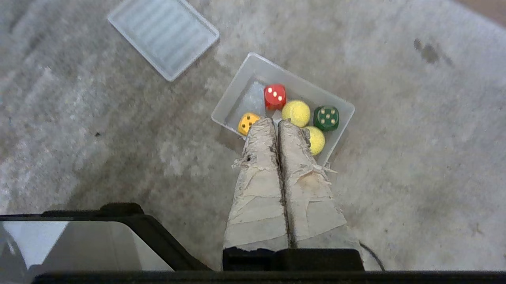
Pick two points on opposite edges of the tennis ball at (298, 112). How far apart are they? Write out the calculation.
Actual size ~ 6.1 cm
Edges: (284, 106), (309, 118)
Size in the image = sqrt((309 - 284)**2 + (118 - 106)**2) = 28 px
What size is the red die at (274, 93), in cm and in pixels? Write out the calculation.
Actual size ~ 5.6 cm
Edges: (274, 84), (276, 109)
Size in the image = sqrt((276 - 274)**2 + (109 - 84)**2) = 25 px
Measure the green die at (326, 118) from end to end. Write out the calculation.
Actual size ~ 5.6 cm
Edges: (326, 105), (326, 131)
Size in the image = 131 - 105 = 26 px
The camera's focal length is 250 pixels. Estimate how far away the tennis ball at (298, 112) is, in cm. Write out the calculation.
Distance from the camera = focal length * actual size / size in the image = 250 * 6.1 / 28 = 54.5 cm
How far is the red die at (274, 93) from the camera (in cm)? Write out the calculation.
Distance from the camera = focal length * actual size / size in the image = 250 * 5.6 / 25 = 56.0 cm
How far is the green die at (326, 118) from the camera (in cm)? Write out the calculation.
Distance from the camera = focal length * actual size / size in the image = 250 * 5.6 / 26 = 53.8 cm
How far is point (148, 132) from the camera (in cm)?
63.7
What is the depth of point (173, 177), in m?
0.617
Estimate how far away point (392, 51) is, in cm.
62.7
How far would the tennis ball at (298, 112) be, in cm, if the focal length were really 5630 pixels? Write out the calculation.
Distance from the camera = focal length * actual size / size in the image = 5630 * 6.1 / 28 = 1226.5 cm
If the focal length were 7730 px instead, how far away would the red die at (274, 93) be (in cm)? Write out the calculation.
Distance from the camera = focal length * actual size / size in the image = 7730 * 5.6 / 25 = 1731.5 cm
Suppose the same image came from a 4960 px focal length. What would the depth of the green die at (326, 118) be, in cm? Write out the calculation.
Distance from the camera = focal length * actual size / size in the image = 4960 * 5.6 / 26 = 1068.3 cm
